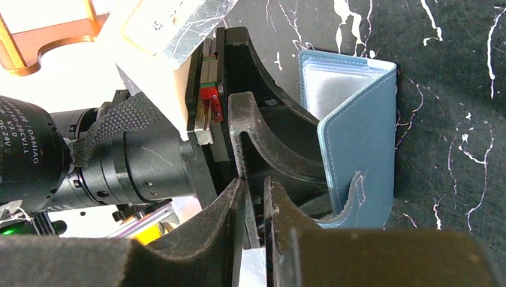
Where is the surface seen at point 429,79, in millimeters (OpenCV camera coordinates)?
(100, -36, 178)

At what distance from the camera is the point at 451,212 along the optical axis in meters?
0.203

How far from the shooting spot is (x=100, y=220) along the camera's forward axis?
42.5 centimetres

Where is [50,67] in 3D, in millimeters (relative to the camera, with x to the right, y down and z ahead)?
(-392, -147, 650)

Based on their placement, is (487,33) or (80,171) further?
(80,171)

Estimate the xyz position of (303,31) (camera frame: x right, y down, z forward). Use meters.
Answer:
(0.037, -0.082, 0.238)

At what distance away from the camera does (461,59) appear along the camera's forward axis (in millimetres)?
160

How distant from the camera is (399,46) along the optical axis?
7.26 inches

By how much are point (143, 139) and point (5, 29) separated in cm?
37.6

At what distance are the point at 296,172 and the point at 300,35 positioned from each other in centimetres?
12.5

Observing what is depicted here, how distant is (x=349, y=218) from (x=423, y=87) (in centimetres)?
8.7

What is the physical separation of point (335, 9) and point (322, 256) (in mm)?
206

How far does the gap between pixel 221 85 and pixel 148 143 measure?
49 mm

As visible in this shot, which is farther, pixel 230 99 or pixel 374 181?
pixel 374 181

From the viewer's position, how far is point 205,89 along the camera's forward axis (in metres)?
0.147

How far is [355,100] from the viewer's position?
17.1 cm

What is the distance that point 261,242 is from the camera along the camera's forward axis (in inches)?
7.57

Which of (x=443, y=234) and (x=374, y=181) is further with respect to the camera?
(x=374, y=181)

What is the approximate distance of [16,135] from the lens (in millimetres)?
137

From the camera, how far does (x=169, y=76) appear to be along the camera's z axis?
4.95 inches

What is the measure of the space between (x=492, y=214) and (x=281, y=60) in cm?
18.4

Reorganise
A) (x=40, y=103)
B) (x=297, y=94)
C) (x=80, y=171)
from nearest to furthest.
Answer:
(x=80, y=171)
(x=297, y=94)
(x=40, y=103)

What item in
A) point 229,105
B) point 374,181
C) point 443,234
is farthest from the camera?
point 374,181
